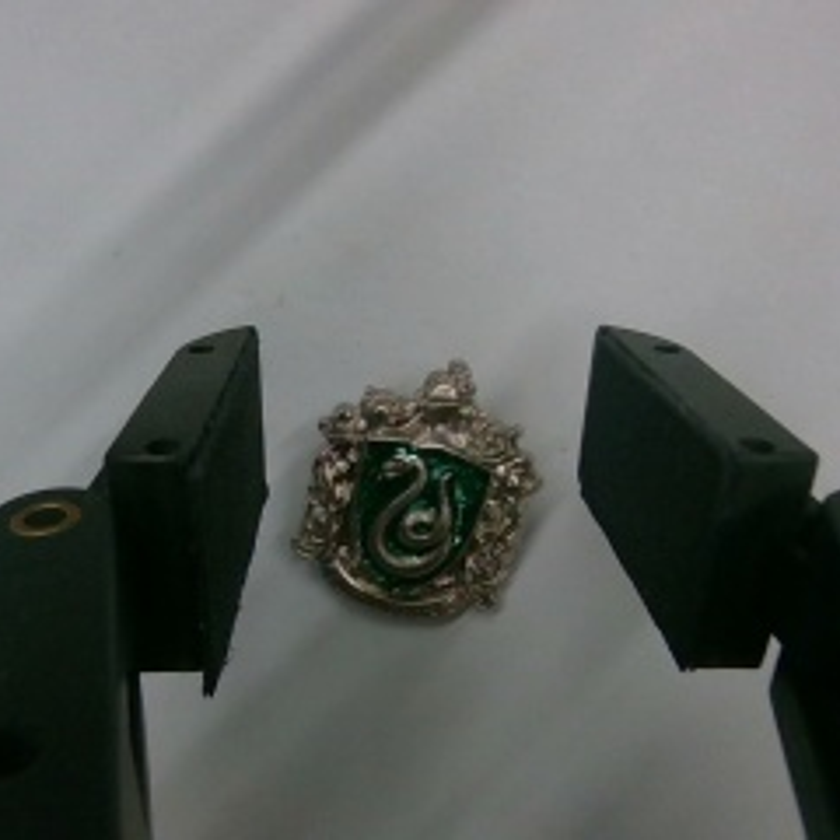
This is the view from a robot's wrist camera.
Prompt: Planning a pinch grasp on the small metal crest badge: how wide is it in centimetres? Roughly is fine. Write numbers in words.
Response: Three centimetres.

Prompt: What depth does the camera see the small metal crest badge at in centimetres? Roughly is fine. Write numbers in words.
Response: Eleven centimetres.

